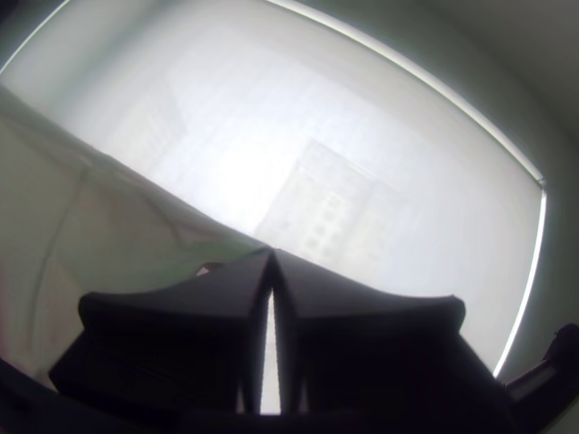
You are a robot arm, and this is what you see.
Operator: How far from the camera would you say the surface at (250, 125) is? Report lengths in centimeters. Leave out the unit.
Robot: 56.8
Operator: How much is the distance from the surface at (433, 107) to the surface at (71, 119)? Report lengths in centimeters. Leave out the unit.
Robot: 95.5
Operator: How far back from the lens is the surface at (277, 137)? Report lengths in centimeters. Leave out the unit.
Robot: 57.2
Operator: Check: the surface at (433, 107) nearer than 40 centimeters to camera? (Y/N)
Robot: N.
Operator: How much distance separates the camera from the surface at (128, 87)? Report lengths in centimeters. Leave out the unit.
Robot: 54.0
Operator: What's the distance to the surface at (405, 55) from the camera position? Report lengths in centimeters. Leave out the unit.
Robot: 63.0
